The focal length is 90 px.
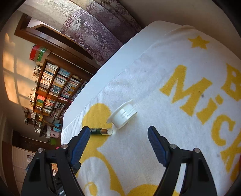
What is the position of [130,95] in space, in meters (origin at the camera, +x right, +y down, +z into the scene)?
(0.029, -0.016, 0.209)

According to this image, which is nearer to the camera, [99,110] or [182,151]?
[182,151]

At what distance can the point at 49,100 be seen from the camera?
5.352 feet

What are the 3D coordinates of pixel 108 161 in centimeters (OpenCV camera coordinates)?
(-2.4, 13.9, 18.7)

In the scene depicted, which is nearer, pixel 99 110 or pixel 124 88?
pixel 124 88

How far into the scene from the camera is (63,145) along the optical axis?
70 mm

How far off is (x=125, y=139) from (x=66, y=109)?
2.186 metres

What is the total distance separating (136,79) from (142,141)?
0.139 m

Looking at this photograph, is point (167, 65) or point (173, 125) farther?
point (167, 65)

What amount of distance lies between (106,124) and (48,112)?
97.08 inches

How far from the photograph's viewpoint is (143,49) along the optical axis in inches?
9.17

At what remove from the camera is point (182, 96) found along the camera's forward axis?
0.420 ft

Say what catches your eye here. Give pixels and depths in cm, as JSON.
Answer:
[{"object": "white cap", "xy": [122, 115], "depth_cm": 15.0}]

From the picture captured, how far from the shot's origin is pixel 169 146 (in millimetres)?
69

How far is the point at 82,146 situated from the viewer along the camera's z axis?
3.32 inches

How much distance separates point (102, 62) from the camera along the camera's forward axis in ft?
2.348

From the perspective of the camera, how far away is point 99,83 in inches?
13.46

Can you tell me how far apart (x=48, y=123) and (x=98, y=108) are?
240.5 cm
